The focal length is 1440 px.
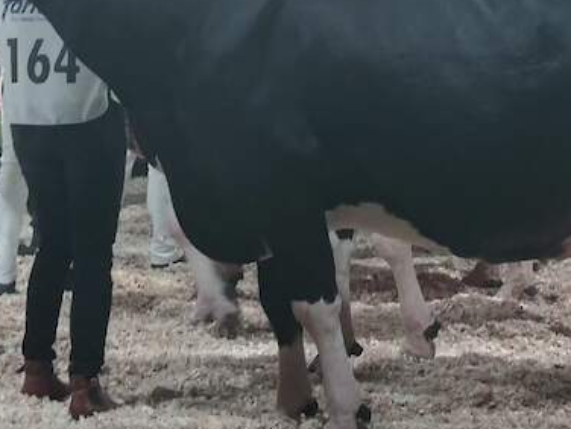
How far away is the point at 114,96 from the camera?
479cm

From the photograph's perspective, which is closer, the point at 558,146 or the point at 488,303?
the point at 558,146

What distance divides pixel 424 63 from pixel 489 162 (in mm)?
343

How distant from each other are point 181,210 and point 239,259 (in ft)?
0.76

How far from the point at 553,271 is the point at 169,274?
1.95 m

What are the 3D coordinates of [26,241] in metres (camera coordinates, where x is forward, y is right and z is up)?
(8.68, -1.55, -0.16)

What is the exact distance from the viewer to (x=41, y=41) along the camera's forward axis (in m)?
4.81

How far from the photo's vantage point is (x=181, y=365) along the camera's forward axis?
5.48 m

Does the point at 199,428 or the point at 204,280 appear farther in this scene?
the point at 204,280

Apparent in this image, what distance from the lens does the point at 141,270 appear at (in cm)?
760

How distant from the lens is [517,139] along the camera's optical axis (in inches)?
164

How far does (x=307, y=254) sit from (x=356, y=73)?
0.55 m

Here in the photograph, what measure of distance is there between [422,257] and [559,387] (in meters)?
2.66

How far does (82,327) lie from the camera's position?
4.76m

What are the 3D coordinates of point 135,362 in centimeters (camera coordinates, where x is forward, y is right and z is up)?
(554, -57, -56)

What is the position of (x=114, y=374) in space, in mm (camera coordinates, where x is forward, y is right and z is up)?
(5367, -630, -589)

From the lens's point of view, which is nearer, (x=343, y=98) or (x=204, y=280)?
(x=343, y=98)

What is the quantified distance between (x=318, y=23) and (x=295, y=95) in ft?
0.73

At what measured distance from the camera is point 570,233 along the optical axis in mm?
4320

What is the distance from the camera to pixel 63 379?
527 centimetres

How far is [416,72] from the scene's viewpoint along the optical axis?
4.17 meters
